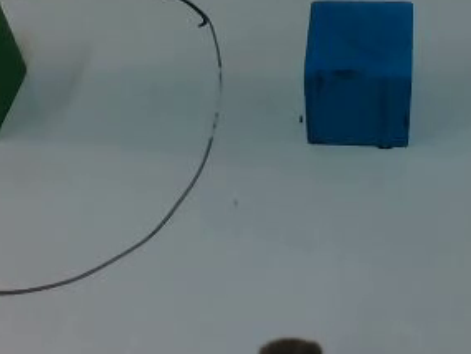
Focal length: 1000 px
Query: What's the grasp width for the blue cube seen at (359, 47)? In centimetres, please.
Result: 4.6 centimetres wide.
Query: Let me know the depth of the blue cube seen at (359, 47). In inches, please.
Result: Maybe 17.6 inches.
